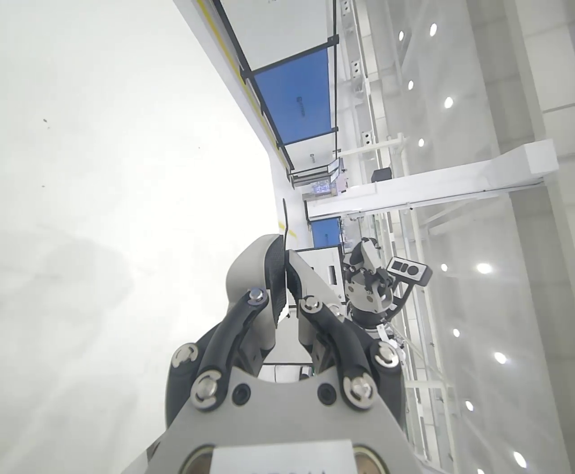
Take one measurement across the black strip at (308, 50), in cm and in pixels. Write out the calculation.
True size: about 90.0 cm
Endpoints: (254, 75), (338, 38)
Apparent size = sqrt((338 - 254)^2 + (75 - 38)^2) = 92 px
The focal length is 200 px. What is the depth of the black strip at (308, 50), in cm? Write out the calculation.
Distance = focal length * true size / apparent size = 200 * 90.0 / 92 = 195.7 cm
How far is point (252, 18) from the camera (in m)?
1.727
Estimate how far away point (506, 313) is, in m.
2.920
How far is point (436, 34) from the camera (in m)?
3.634
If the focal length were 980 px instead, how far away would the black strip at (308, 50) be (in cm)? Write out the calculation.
Distance = focal length * true size / apparent size = 980 * 90.0 / 92 = 958.7 cm
